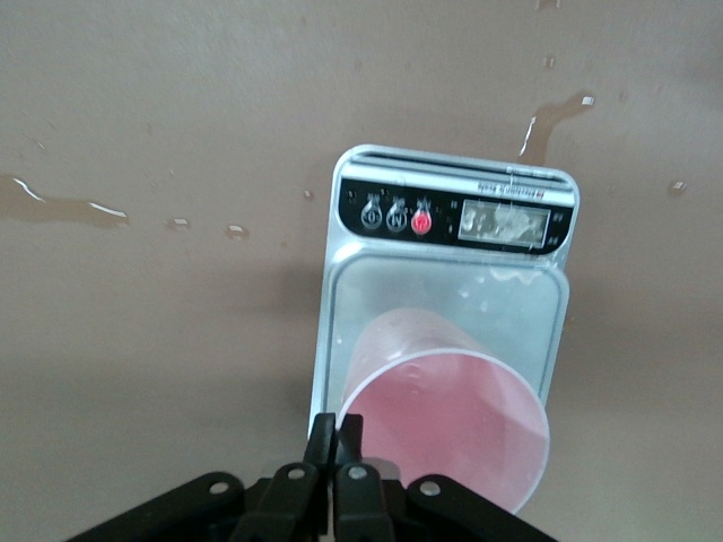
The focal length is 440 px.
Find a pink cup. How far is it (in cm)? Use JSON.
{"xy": [445, 409], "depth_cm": 22.1}
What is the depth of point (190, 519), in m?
0.10
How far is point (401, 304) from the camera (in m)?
0.26
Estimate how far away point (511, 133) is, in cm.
26.7
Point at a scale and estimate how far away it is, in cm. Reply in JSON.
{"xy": [460, 237], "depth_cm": 26.3}
